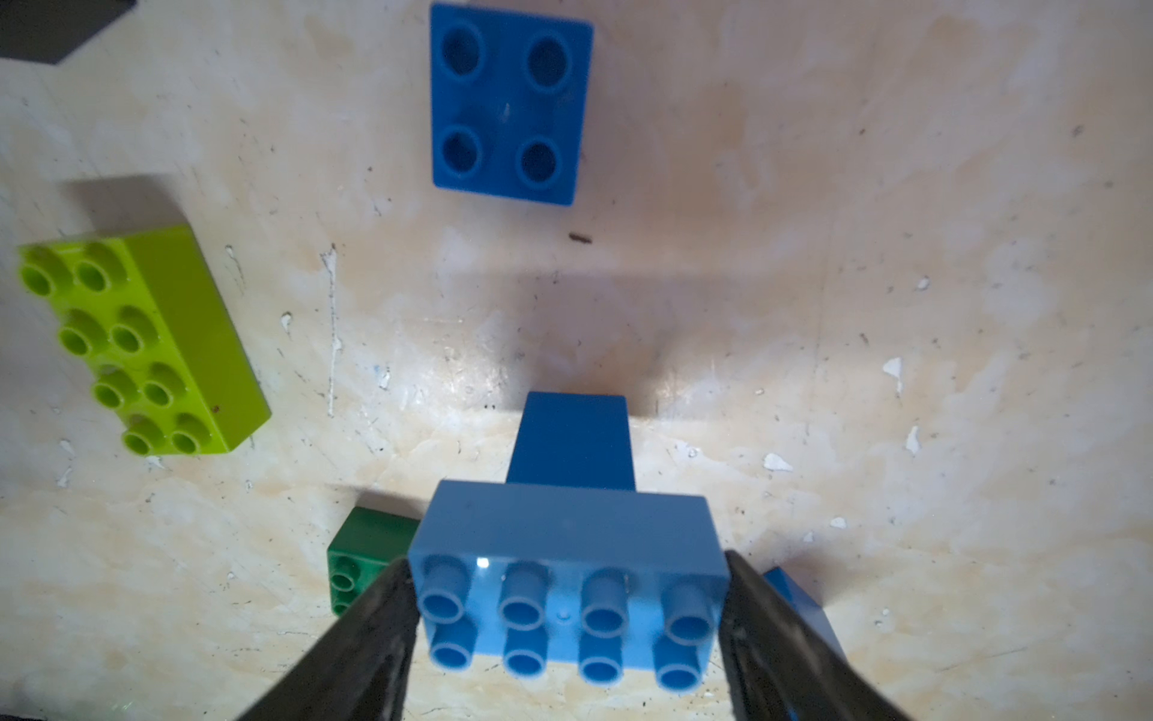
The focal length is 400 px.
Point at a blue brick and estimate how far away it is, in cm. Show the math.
Location: (510, 61)
Opposite edges: (431, 95), (583, 113)
Span in pixels = √((583 − 431)² + (113 − 95)²) = 153 px
Actual span ≈ 3.1 cm
Depth = focal length × actual span ÷ span in pixels = 400 × 3.1 ÷ 153 = 8.1 cm
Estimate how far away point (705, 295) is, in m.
0.114
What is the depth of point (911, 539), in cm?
14.5
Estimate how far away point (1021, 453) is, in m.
0.127
